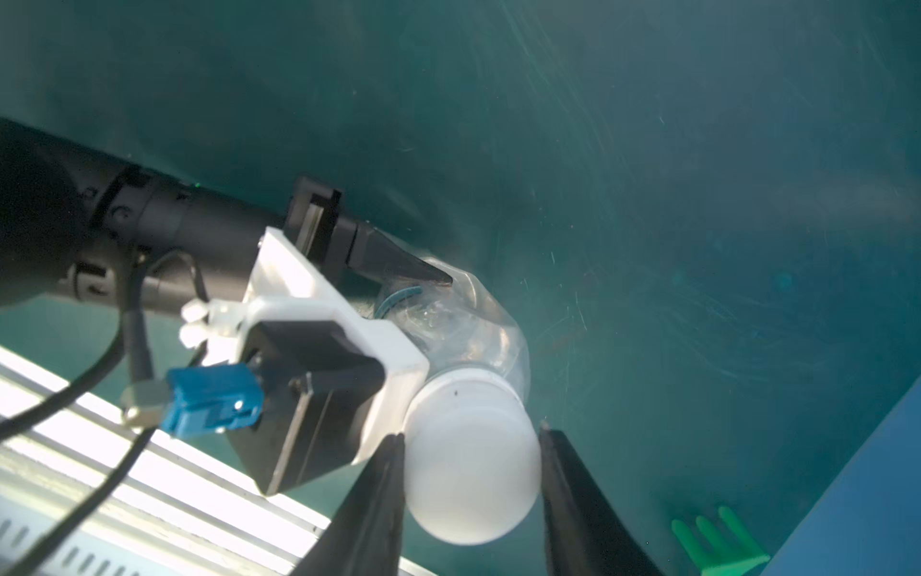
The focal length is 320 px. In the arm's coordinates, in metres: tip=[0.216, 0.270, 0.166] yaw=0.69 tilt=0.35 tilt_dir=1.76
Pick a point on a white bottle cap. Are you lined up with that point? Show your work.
White bottle cap: at (471, 479)
Spot straight below the gripper: (462, 454)
Offset right in the image ≈ 0.002 m
Offset up in the image ≈ -0.001 m
Image right, in the arm's axes = (cos(yaw), sin(yaw)) = (cos(0.69), sin(0.69)) = (0.771, 0.637)
Image up, in the arm's axes = (-sin(yaw), cos(yaw)) = (-0.637, 0.771)
Move = offset right × image right + offset up × image up = 0.002 × (0.771, 0.637) + (-0.001) × (-0.637, 0.771) = (0.002, 0.001) m
New position = tip + move = (0.216, 0.270) + (0.002, 0.001) = (0.218, 0.271) m
Distance to move = √(0.002² + 0.001²) = 0.002 m
Lined up (within 0.02 m)? 0.002 < 0.02, so yes
